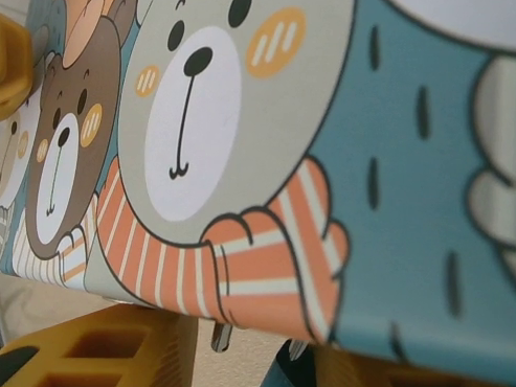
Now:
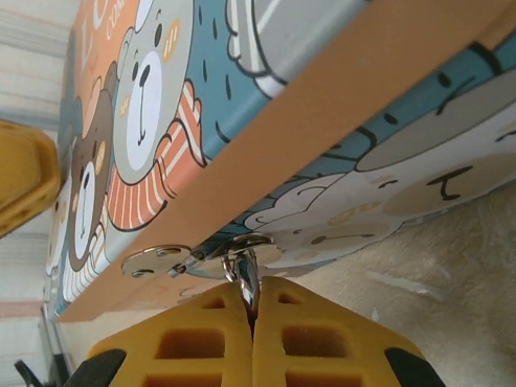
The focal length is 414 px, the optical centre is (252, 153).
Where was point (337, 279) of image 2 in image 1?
hidden
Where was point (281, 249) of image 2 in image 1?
hidden
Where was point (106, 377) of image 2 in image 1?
on the gripper
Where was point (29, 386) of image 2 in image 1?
out of view
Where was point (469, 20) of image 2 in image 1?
out of view
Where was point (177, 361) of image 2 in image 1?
on the gripper
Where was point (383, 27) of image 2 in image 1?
out of view
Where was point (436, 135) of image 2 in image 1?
out of view
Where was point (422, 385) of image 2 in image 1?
on the gripper
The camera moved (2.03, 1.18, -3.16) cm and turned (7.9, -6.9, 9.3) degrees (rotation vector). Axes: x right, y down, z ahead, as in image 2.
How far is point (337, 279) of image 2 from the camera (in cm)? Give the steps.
In image 1: hidden, so can't triangulate
Depth: about 12.9 cm
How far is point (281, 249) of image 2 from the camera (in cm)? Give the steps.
In image 1: hidden, so can't triangulate
Depth: about 10.4 cm
